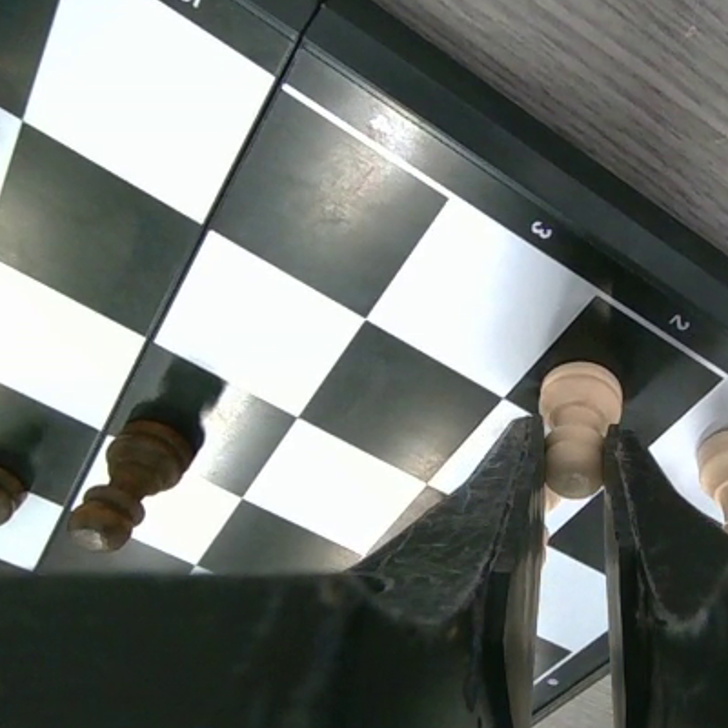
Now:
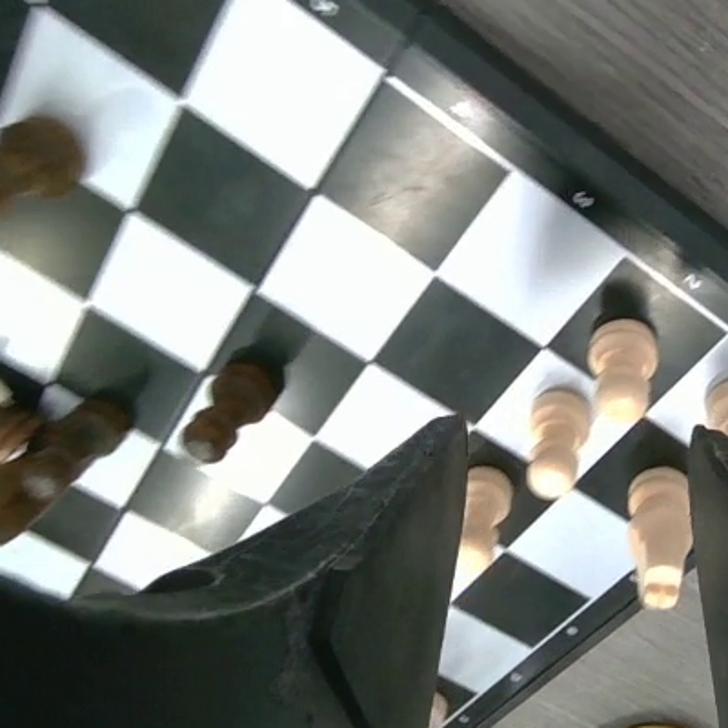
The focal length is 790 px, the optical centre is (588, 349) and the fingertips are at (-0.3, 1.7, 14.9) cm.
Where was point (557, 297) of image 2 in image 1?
[516, 342]
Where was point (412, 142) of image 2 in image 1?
[322, 165]
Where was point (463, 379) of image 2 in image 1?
[409, 434]
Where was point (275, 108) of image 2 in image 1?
[144, 125]
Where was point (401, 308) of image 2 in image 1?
[328, 358]
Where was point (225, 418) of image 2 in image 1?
[124, 495]
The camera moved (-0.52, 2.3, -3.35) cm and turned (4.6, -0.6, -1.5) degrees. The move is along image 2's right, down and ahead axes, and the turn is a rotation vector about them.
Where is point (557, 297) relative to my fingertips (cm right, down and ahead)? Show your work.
Match in image 1: (516, 342)
Lens distortion: small
Without the rotation = (516, 342) rotated by (-4.6, 0.6, 1.5) degrees = (524, 404)
Disparity in y = 404 − 297 = 107 px
Pixels from centre = 404 − 349 = 55 px
Depth = (focal length × move down − pixels from centre × move ahead) / disparity = (790 × 2.3 − 55 × (-3.35)) / 107 = (1817 − (-184.25)) / 107 = 2001.25 / 107 = 18.7 cm
Right of the camera = (x − centre x) × depth / focal length = (557 − 588) × 18.7 / 790 = -0.7 cm
Down from the camera = (y − centre y) × depth / focal length = (297 − 349) × 18.7 / 790 = -1.2 cm
Offset = (right, down, depth) − fingertips = (-0.7, -1.2, 18.7) − (-0.3, 1.7, 14.9) = (-0.4, -2.9, 3.8) cm
Between the fingers? no
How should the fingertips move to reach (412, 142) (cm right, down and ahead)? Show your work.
Match in image 1: (322, 165)
Lens distortion: small
Without the rotation = (322, 165) rotated by (-4.6, 0.6, 1.5) degrees = (339, 225)
Disparity in y = 225 − 142 = 83 px
Pixels from centre = 225 − 349 = -124 px
Depth = (focal length × move down − pixels from centre × move ahead) / disparity = (790 × 2.3 − (-124) × (-3.35)) / 83 = (1817 − 415.4) / 83 = 1401.6 / 83 = 16.9 cm
Right of the camera = (x − centre x) × depth / focal length = (412 − 588) × 16.9 / 790 = -3.8 cm
Down from the camera = (y − centre y) × depth / focal length = (142 − 349) × 16.9 / 790 = -4.4 cm
Offset = (right, down, depth) − fingertips = (-3.8, -4.4, 16.9) − (-0.3, 1.7, 14.9) = (-3.5, -6.1, 2.0) cm
Between the fingers? no
